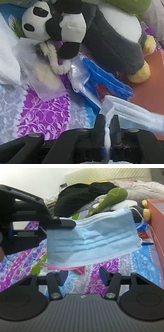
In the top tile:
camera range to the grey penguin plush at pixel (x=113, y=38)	0.40 metres.
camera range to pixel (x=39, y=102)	0.31 metres.
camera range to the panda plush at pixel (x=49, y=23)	0.32 metres.
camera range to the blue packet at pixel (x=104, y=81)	0.37 metres.
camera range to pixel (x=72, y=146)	0.09 metres.
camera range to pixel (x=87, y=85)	0.37 metres.
